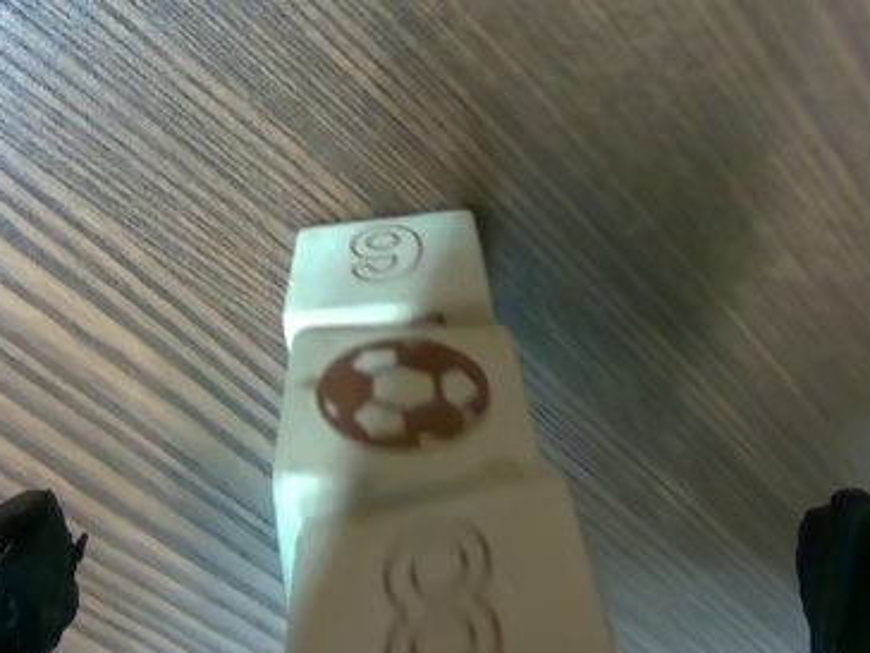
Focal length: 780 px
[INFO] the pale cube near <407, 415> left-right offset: left by 0.4cm
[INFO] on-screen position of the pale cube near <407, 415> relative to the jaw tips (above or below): above
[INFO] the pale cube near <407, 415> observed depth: 9.3cm
